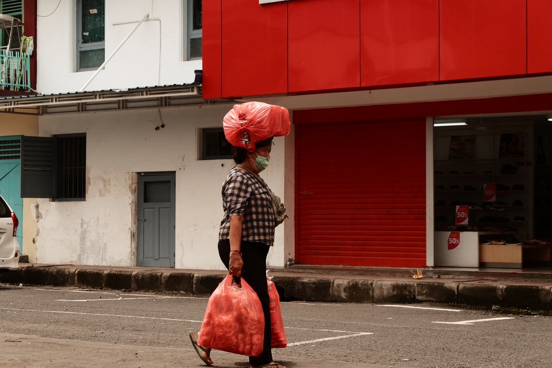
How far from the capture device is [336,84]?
44.2 ft

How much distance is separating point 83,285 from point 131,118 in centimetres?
375

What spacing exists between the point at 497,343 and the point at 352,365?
7.60ft

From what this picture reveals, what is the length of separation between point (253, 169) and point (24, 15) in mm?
14043

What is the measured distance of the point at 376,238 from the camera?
15.1 m

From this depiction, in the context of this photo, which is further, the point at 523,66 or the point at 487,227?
the point at 487,227

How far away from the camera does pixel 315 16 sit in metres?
13.7

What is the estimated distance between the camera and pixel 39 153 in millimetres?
17766

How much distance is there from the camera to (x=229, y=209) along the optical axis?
5645 mm

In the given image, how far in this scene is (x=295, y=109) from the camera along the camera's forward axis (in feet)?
50.9

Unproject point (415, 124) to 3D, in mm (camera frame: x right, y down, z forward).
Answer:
(2562, -1099, 14750)

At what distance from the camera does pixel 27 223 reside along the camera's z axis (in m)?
18.4

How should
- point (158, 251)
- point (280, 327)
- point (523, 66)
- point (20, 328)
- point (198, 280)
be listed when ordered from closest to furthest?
point (280, 327) < point (20, 328) < point (523, 66) < point (198, 280) < point (158, 251)

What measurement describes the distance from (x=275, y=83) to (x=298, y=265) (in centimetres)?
371

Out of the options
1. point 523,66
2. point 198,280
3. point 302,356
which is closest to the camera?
point 302,356

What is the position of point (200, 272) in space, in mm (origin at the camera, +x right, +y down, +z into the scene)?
(-1365, 1601, 14469)

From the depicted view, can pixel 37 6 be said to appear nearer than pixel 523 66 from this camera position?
No

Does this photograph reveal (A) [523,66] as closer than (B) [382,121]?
Yes

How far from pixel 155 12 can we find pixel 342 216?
18.7 feet

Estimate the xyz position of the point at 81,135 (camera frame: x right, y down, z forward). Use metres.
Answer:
(-4.34, -1.09, 17.91)

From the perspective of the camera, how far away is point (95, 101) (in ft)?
55.1

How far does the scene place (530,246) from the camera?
15094 millimetres

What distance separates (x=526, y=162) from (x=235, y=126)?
11.8 meters
